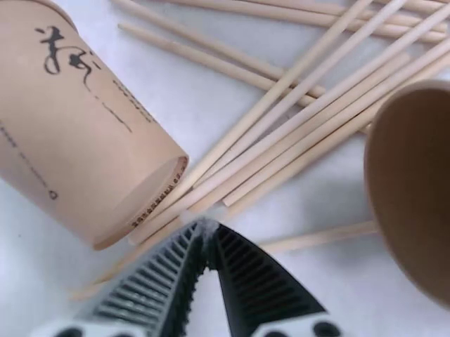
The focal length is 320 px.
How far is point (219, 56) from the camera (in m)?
0.167
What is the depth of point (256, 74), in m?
0.159
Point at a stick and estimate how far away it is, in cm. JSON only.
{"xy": [389, 31], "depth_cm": 15.6}
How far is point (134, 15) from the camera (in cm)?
18.0
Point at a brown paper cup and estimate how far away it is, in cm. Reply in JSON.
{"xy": [406, 164], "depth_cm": 12.2}
